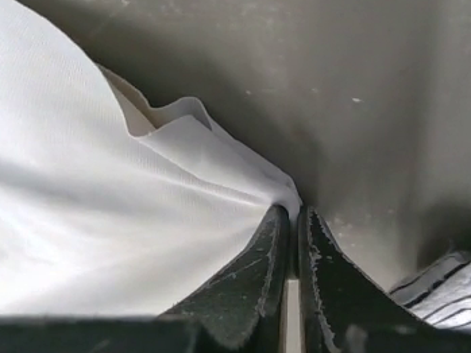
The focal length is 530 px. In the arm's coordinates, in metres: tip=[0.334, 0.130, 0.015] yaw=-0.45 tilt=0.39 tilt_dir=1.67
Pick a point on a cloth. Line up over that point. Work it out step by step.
Cloth: at (41, 191)
Spot straight below the gripper: (296, 216)
Offset right in the picture ≈ -0.078 m
Offset up in the picture ≈ -0.001 m
Picture right, in the arm's axes = (cos(yaw), sin(yaw)) = (cos(-0.45), sin(-0.45)) = (0.900, -0.435)
Picture up, in the arm's axes = (-sin(yaw), cos(yaw)) = (0.435, 0.900)
Move = offset right · picture right + offset up · picture up = -0.078 · (0.900, -0.435) + (-0.001) · (0.435, 0.900) = (-0.071, 0.033) m
Target = tip + move = (0.334, 0.130) + (-0.071, 0.033) = (0.263, 0.163) m
Distance to move = √((-0.071)² + 0.033²) = 0.078 m
Lined up before the move (within 0.02 m)? 0.078 ≥ 0.02, so no
